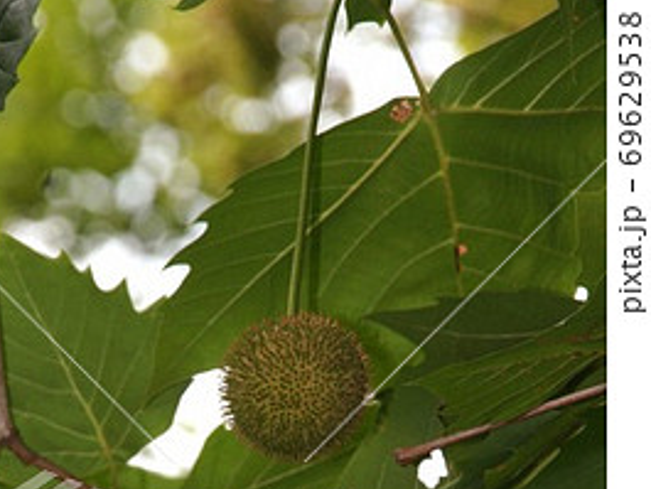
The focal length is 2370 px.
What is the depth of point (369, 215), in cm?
50.4
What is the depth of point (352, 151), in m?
0.50
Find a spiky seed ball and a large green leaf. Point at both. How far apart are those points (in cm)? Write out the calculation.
Spiky seed ball: at (296, 384), depth ≈ 46.2 cm
Large green leaf: at (411, 197), depth ≈ 50.7 cm
Gap in the image plane ≈ 5.0 cm
Depth gap = 50.7 - 46.2 = 4.5 cm
Distance = √(gap in the image plane² + depth gap²) = √(5.0² + 4.5²) = 6.7 cm
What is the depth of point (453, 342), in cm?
46.6
